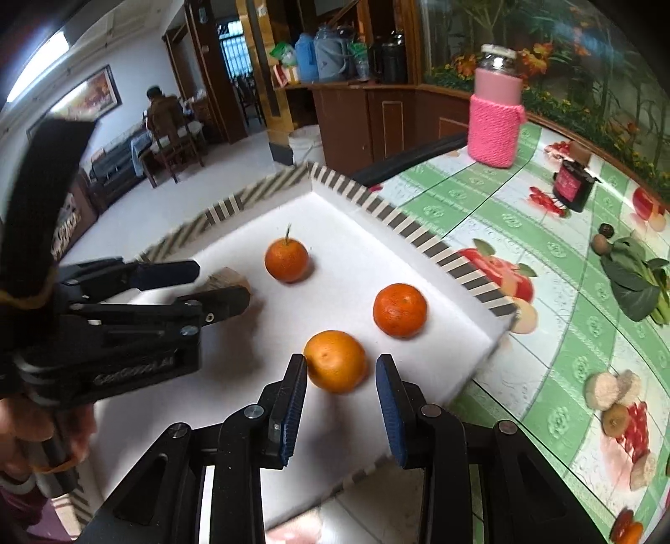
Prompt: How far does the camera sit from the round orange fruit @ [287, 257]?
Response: Roughly 170 mm from the viewpoint.

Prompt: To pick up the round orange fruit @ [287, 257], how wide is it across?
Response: About 30 mm.

